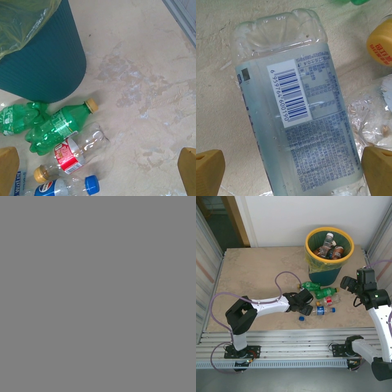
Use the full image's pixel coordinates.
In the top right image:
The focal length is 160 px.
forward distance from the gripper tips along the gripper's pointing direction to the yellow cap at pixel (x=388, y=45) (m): 0.04
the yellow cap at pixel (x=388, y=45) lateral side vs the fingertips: right
